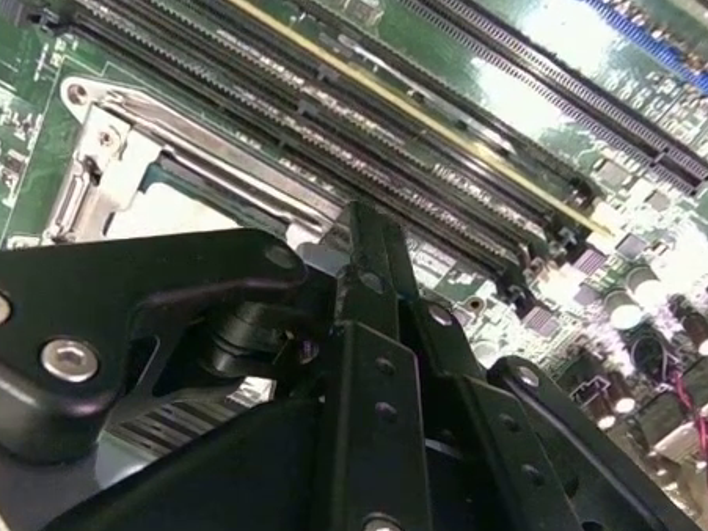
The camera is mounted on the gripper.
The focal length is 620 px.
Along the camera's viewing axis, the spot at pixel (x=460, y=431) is 0.10 m out.
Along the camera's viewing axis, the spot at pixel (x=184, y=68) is 0.16 m out.
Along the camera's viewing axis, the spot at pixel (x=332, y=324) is 0.10 m out.
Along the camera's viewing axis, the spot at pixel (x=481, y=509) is 0.08 m out.
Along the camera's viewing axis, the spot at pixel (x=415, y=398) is 0.09 m out.
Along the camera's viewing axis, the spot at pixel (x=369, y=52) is 0.15 m out.
